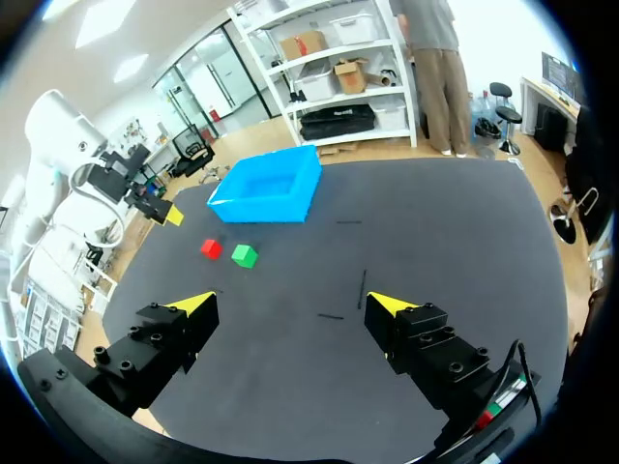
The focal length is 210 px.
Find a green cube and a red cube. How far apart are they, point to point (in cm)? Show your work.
Green cube: at (246, 256), depth ≈ 34.9 cm
Red cube: at (211, 248), depth ≈ 40.3 cm
Gap in the image plane ≈ 9.2 cm
Depth gap = 40.3 − 34.9 = 5.4 cm
Straight-line distance = √(gap in the image plane² + depth gap²) = √(9.2² + 5.4²) = 10.7 cm
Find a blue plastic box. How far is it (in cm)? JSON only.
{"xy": [269, 188], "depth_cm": 50.7}
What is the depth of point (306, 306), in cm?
27.5
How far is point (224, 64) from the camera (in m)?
2.69
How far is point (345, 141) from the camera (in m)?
1.80
